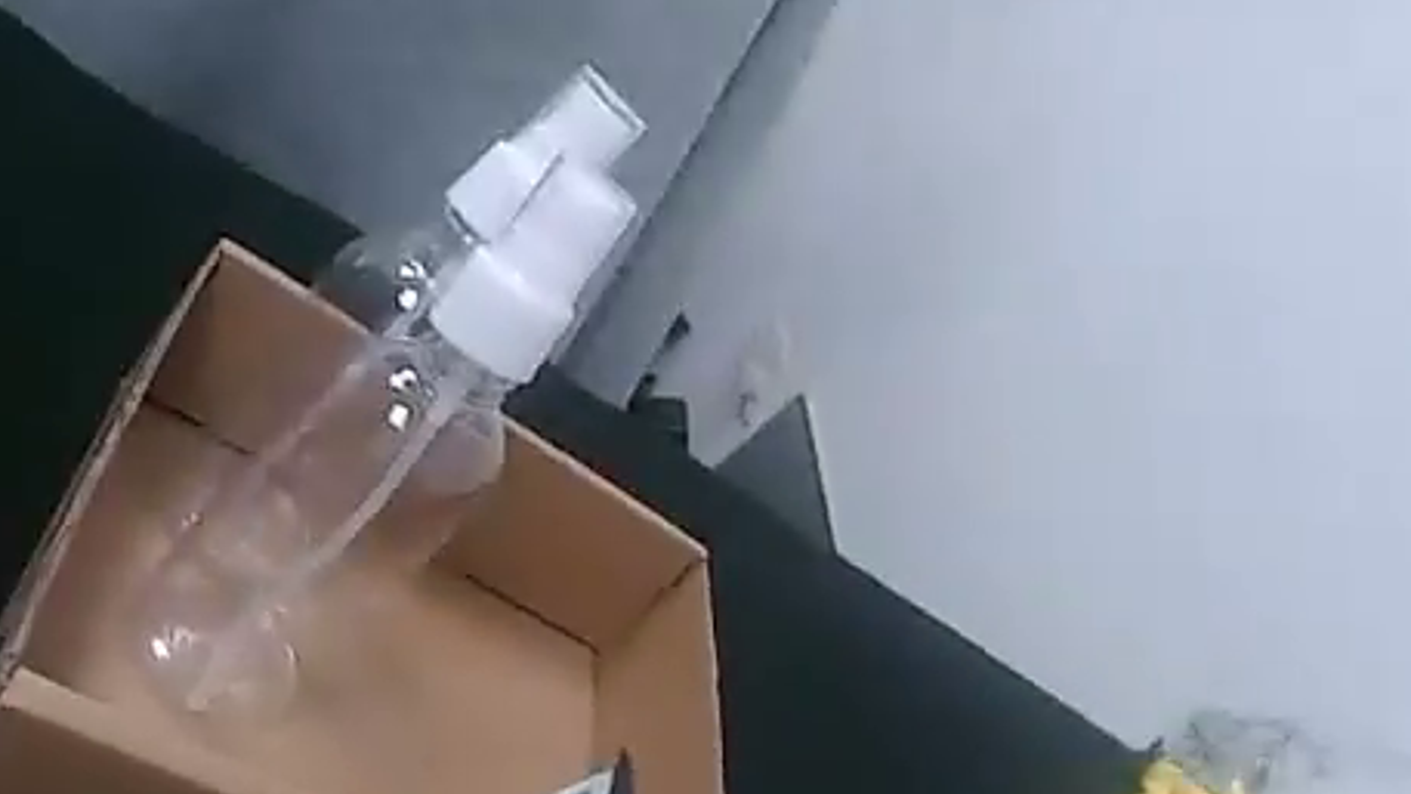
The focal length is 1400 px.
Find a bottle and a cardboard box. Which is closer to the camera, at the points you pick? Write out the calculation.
Bottle: at (375, 471), depth ≈ 28.8 cm
Cardboard box: at (548, 653), depth ≈ 41.9 cm
Depths: 28.8 < 41.9
Closer to the camera: bottle
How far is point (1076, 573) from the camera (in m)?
1.026
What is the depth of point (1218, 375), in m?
1.020
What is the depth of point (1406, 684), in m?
0.826
